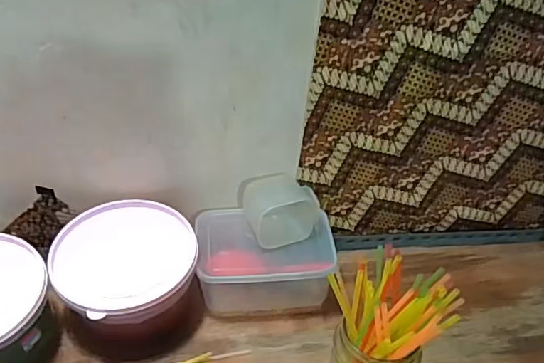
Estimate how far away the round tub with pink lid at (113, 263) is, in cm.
73.2
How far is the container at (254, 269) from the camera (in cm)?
76.6
